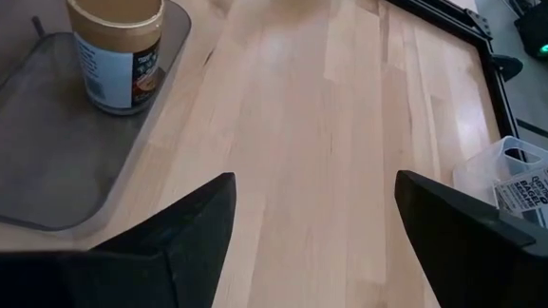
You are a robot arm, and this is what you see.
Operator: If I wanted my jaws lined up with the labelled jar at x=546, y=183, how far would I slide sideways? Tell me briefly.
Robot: Close to 31.3 centimetres right.
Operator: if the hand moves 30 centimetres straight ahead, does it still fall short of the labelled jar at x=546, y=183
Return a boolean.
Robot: false
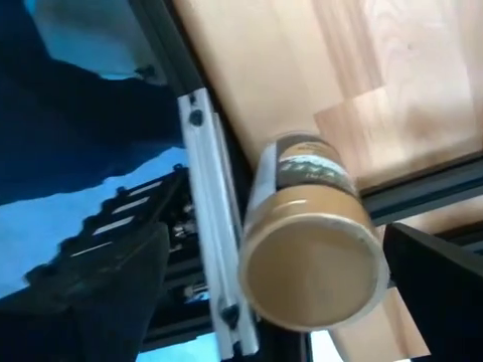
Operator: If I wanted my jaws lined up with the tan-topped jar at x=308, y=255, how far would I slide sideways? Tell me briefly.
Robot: Close to 1.2 centimetres right.
